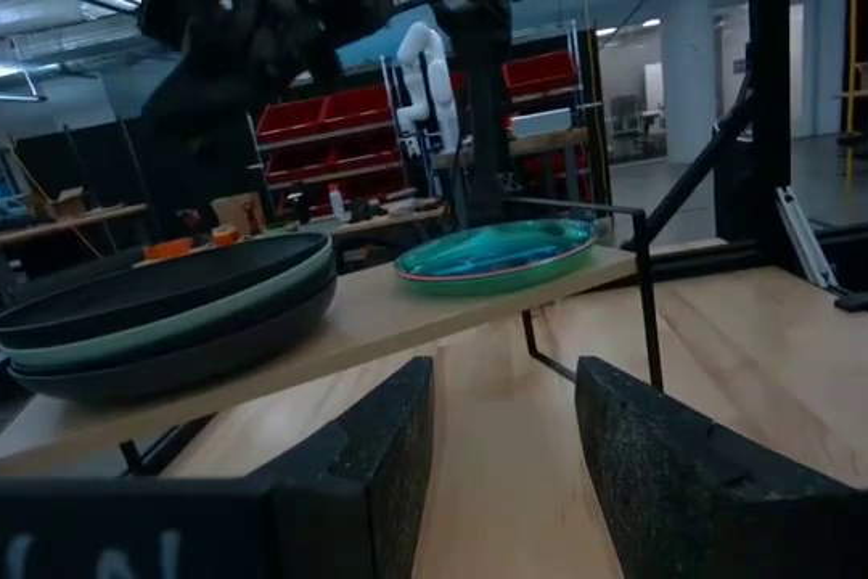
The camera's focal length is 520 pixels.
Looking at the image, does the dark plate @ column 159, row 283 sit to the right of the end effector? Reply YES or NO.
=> NO
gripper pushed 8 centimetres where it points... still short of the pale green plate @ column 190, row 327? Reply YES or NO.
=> YES
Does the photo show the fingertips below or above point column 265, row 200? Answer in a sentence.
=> In the photo, the fingertips are below point column 265, row 200.
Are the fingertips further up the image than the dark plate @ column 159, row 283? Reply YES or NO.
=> NO.
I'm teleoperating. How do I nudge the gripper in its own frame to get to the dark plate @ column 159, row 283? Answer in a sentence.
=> In the end effector's frame, the offset from the fingertips to the dark plate @ column 159, row 283 is 23.2 centimetres to the left, 6.4 centimetres down and 25.5 centimetres forward.
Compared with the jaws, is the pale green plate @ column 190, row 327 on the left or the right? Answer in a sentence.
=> In this image, the pale green plate @ column 190, row 327 sits on the gripper's left.
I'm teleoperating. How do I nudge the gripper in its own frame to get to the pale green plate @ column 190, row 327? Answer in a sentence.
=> The hand-frame displacement from the fingertips to the pale green plate @ column 190, row 327 is 14.7 centimetres to the left, 4.7 centimetres down and 13.8 centimetres forward.
